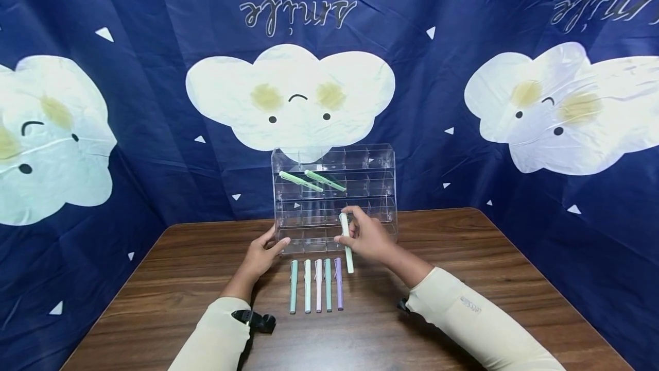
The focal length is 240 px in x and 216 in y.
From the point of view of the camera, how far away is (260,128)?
0.606 metres

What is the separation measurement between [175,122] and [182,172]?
0.152 metres

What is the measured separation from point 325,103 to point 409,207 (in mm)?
461

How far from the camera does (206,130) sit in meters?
0.580

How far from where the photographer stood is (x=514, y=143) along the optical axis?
2.120ft

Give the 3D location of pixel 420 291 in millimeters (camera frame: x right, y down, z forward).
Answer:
(141, 200, 412)

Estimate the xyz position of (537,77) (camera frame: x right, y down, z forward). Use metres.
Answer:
(0.451, -0.268, 0.547)

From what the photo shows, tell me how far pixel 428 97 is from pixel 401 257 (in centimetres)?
42.6

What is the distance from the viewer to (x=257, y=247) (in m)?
0.562

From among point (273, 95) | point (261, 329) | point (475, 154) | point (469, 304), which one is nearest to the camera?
point (469, 304)

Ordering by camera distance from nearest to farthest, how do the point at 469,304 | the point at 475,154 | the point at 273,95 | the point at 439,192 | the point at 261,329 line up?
the point at 469,304
the point at 261,329
the point at 273,95
the point at 475,154
the point at 439,192

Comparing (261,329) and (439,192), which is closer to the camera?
(261,329)

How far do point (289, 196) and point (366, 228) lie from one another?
0.341 metres

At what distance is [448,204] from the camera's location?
0.815 meters

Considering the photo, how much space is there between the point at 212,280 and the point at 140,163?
376 mm

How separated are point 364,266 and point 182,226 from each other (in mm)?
582

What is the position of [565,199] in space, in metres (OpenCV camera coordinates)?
(0.479, 0.034, 0.509)

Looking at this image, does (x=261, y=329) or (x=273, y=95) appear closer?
(x=261, y=329)

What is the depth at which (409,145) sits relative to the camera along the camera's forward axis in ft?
2.183

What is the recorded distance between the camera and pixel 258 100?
0.571 m

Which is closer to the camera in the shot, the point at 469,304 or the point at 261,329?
the point at 469,304

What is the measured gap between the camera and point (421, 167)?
2.350 feet

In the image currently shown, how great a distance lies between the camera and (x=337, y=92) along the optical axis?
571 mm
